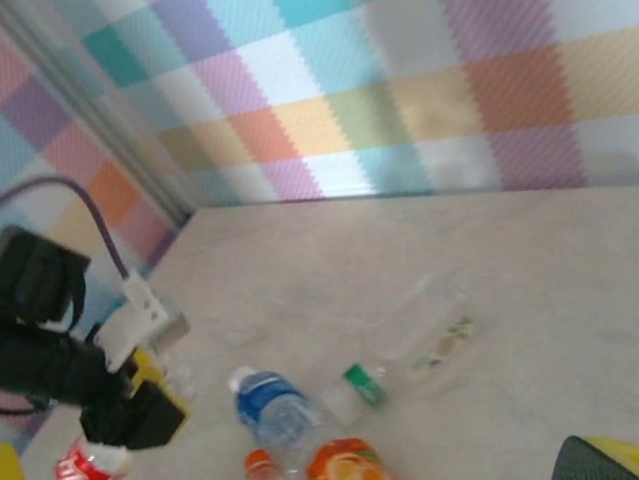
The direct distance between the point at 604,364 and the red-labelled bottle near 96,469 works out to 467 mm.
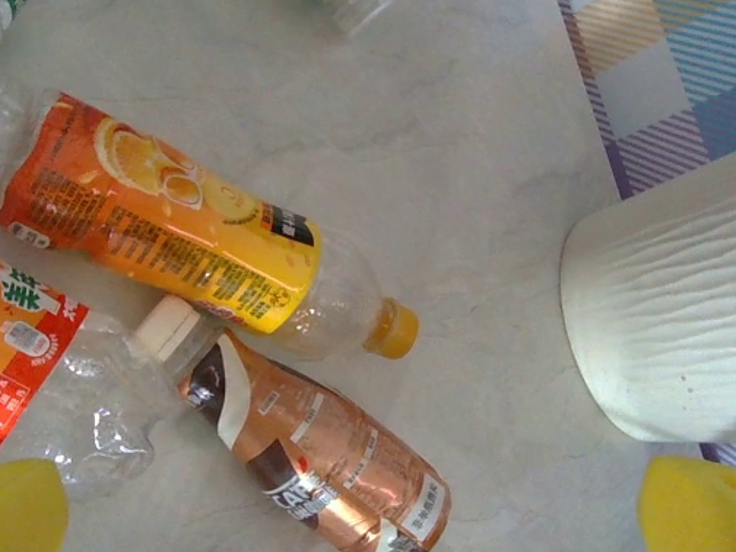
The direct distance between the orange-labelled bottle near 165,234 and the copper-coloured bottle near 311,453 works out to 110 mm.
